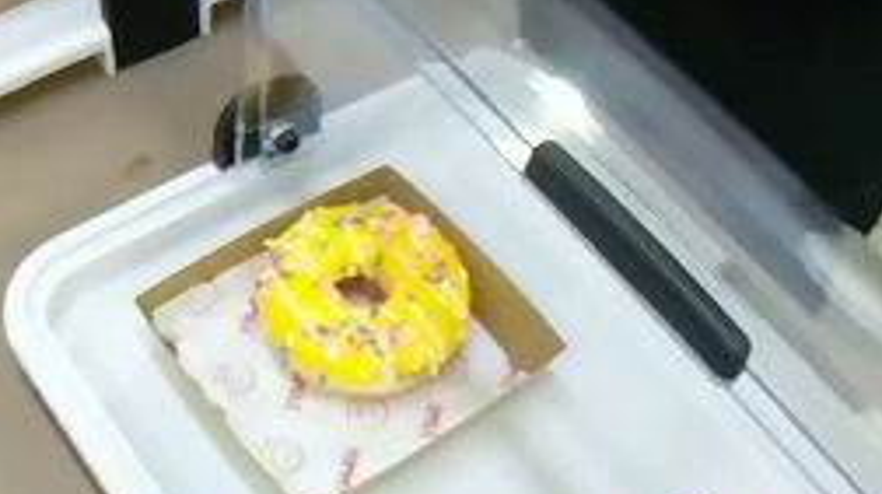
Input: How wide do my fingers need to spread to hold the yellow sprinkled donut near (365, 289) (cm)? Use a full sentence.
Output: A grasp on the yellow sprinkled donut near (365, 289) requires a jaw opening of about 9.2 centimetres.
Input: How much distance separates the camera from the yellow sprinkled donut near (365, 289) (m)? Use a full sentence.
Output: The z-distance from the camera to the yellow sprinkled donut near (365, 289) is 0.561 metres.
